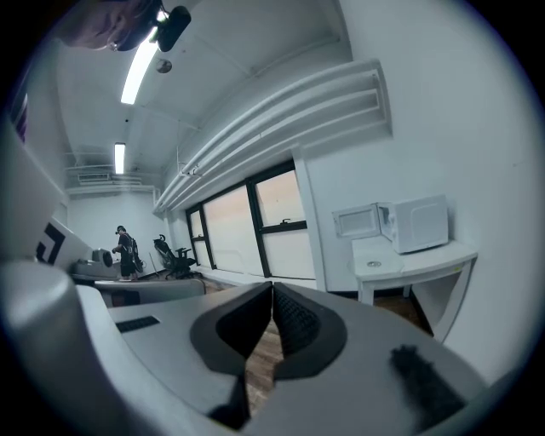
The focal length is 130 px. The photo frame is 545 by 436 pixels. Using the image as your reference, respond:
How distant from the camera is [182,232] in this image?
3.257 metres

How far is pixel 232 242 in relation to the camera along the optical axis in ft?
8.053

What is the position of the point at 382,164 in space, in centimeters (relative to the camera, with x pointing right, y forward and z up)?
(97.6, 91.1, 48.8)

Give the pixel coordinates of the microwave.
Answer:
(419, 224)

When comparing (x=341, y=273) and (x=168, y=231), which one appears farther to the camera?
(x=168, y=231)

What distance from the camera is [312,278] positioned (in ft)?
5.393

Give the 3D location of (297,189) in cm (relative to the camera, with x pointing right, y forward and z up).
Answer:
(30.0, 165.2, 38.5)

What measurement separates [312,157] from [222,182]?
1.489 m

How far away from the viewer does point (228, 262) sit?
2597 mm

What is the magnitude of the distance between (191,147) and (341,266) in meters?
3.390

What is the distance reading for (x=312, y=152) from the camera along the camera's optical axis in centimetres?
125.0

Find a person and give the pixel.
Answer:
(124,248)

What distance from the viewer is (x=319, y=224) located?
4.211 feet

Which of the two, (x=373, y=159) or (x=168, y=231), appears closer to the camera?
(x=373, y=159)

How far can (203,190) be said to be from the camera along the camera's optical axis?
7.740 feet

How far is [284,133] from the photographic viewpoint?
4.388 ft

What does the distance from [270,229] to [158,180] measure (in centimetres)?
417.3

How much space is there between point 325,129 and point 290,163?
62.2 cm

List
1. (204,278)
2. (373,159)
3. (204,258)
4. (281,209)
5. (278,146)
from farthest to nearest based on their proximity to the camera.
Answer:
(204,258)
(204,278)
(281,209)
(278,146)
(373,159)
